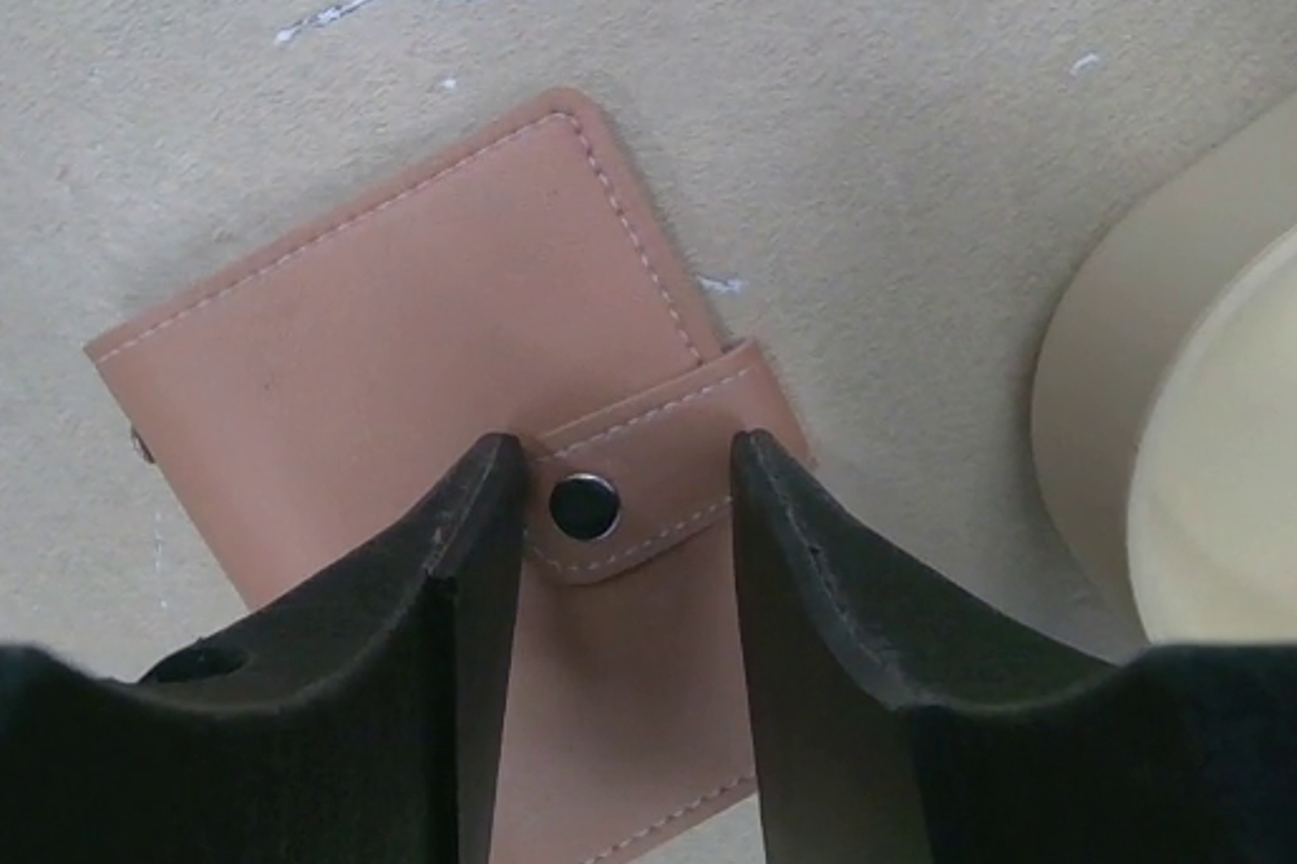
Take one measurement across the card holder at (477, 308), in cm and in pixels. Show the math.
Physical size ≈ 10.7 cm
Edges: (330, 215), (722, 807)
Apparent size = √((722 - 330)² + (807 - 215)²) = 710 px
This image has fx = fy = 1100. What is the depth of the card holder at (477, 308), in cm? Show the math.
Depth = focal length × physical size / apparent size = 1100 × 10.7 / 710 = 16.6 cm
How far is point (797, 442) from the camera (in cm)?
16.0
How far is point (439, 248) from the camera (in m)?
0.150
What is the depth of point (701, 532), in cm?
15.8
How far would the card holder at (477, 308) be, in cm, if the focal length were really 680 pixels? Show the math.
Depth = focal length × physical size / apparent size = 680 × 10.7 / 710 = 10.2 cm
